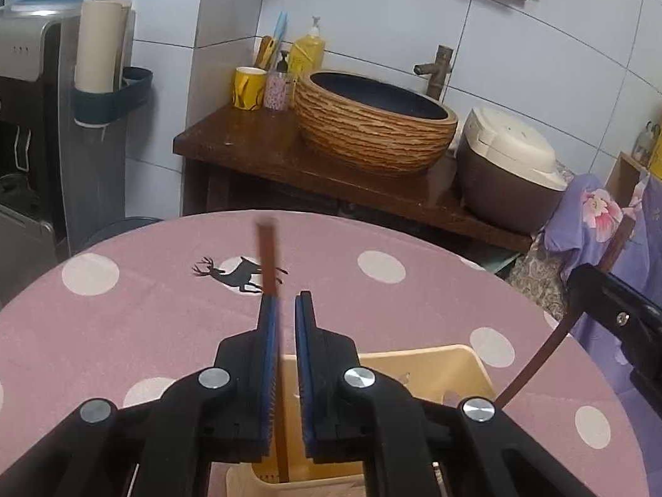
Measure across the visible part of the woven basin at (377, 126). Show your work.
Actual size ≈ 34.7 cm
Edges: (294, 99), (446, 149)
Apparent size = √((446 − 294)² + (149 − 99)²) = 160 px
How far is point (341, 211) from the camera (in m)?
0.81
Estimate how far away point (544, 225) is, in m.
0.69
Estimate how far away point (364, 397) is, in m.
0.07
